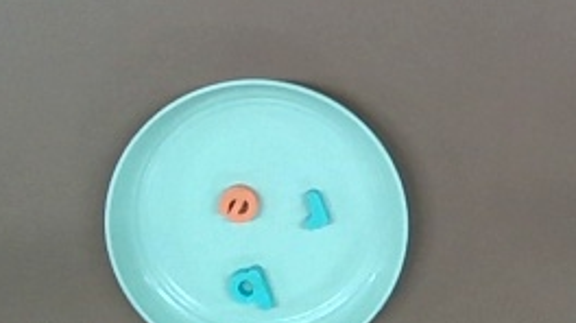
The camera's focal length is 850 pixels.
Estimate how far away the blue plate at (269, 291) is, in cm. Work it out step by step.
Actual span ≈ 19.8 cm
Edge pixels: (105, 224), (406, 224)
Span in pixels = 406 − 105 = 301 px
Depth = focal length × actual span ÷ span in pixels = 850 × 19.8 ÷ 301 = 55.9 cm
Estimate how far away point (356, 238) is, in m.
0.574
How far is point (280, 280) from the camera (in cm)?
58.0
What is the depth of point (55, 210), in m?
0.579
